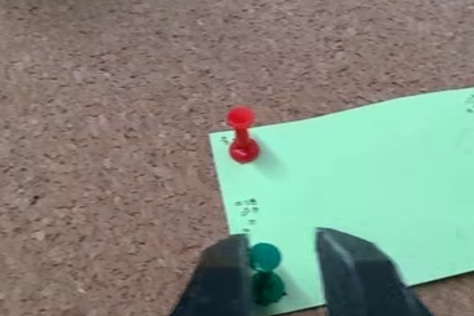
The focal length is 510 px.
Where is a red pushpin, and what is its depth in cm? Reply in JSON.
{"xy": [242, 134], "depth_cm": 12.1}
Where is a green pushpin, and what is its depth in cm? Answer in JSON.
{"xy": [266, 273], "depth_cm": 10.2}
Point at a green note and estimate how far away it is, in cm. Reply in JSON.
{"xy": [411, 197], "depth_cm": 11.9}
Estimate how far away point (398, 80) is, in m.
0.142
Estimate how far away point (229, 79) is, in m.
0.143
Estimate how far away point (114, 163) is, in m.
0.126
